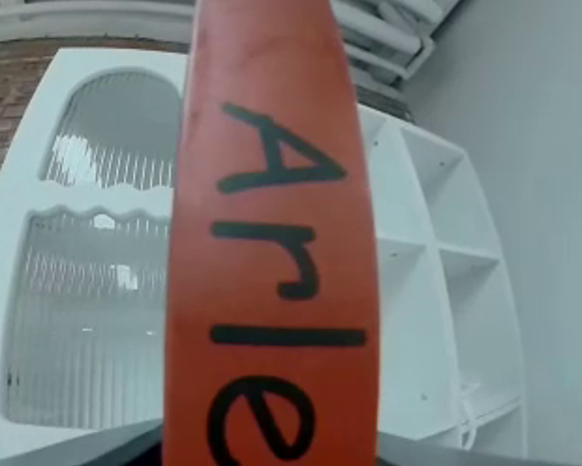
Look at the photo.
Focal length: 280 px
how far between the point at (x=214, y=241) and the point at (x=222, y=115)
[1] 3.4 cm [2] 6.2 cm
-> 1
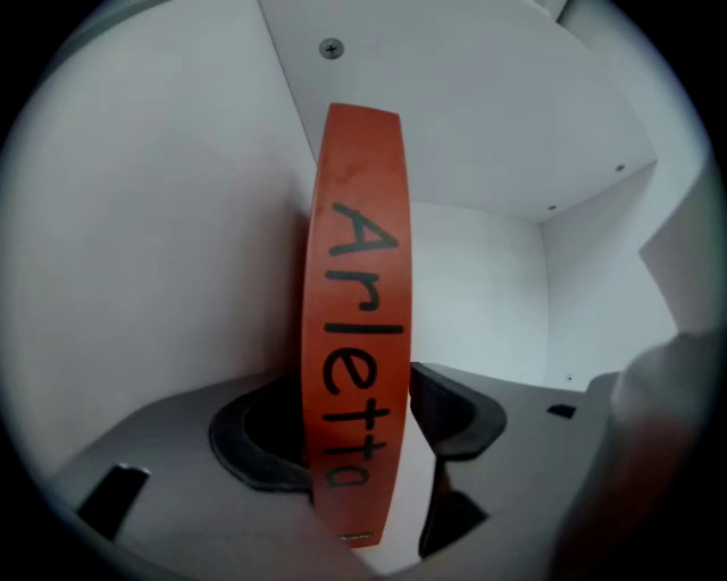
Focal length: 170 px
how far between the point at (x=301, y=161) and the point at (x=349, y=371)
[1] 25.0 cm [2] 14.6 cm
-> 2
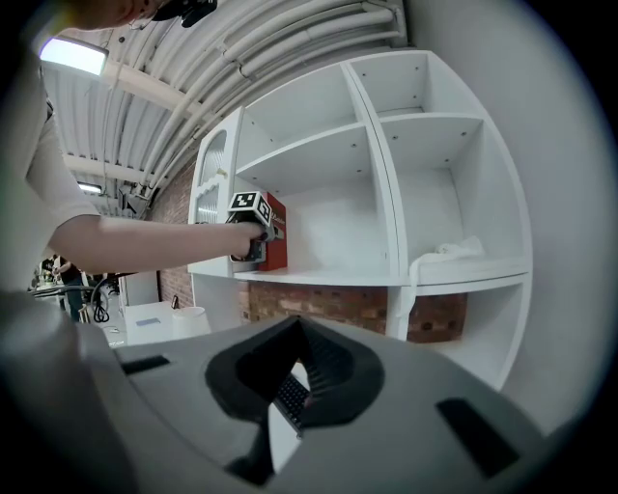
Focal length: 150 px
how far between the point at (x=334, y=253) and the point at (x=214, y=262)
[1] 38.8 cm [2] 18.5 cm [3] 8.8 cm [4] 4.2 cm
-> 1
